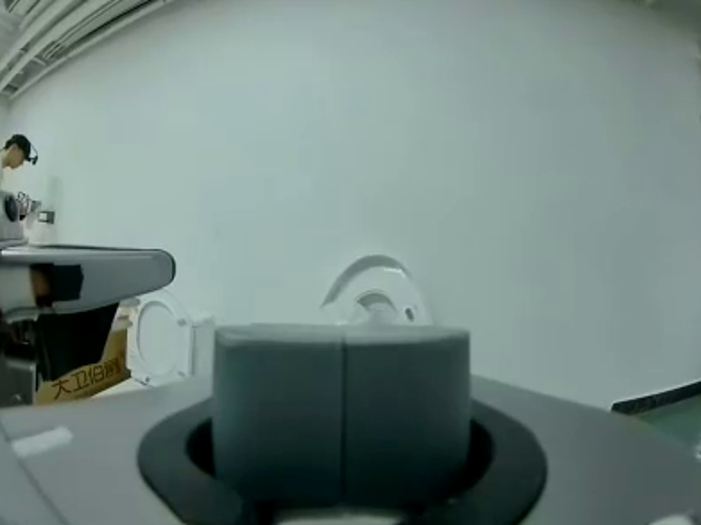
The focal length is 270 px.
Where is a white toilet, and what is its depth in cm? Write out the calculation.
Pixel: (373, 289)
Endpoints: (330, 289), (418, 289)
Size in pixels = 418 − 330 = 88 px
Physical size ≈ 29.2 cm
Distance = focal length × physical size / size in pixels = 270 × 29.2 / 88 = 89.6 cm
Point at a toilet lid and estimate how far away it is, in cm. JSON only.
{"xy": [158, 330], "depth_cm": 89.8}
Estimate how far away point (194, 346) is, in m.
0.89
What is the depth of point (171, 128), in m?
1.17
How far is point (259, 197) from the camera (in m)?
1.06
